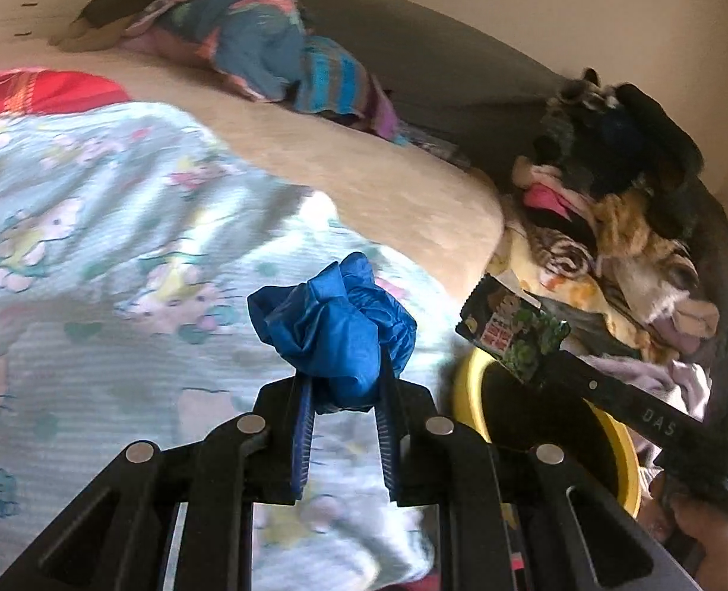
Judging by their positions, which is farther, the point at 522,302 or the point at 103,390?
the point at 522,302

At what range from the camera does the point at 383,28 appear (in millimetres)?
1356

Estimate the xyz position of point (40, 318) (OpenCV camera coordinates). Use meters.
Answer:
(-0.215, 0.021, 0.171)

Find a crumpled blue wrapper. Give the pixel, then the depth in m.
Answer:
(334, 332), 0.100 m

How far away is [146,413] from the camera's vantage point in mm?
169

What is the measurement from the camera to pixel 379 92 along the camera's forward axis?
1.07 m

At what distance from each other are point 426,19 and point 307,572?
186.4cm

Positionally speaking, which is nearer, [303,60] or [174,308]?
[174,308]

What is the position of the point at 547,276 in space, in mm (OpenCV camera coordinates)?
(537, -46, 968)

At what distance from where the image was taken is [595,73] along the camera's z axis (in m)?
1.12

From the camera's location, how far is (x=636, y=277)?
2.749ft

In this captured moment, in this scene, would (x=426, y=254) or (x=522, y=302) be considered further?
(x=426, y=254)

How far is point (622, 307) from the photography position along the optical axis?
90.6 cm

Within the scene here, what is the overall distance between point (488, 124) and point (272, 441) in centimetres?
157.6

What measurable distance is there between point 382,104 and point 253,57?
1.479 ft

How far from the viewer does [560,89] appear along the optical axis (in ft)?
3.13

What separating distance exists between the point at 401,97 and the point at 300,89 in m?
0.65

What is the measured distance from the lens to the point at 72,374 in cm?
16.3

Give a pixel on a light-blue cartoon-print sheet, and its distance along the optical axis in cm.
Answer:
(51, 290), 20.4 cm
